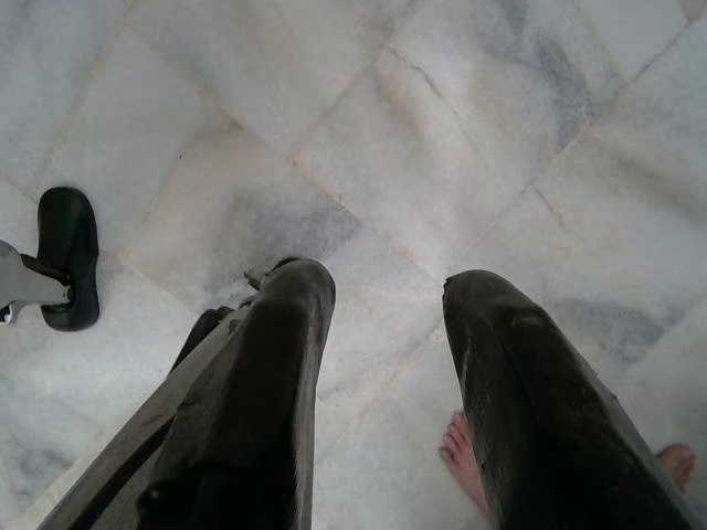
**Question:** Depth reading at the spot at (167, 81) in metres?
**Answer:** 0.60 m

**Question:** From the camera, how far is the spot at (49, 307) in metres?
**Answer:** 0.58 m

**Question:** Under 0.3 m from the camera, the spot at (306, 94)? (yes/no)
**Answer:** no

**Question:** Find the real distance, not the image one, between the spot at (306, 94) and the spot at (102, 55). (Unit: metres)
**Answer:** 0.28 m

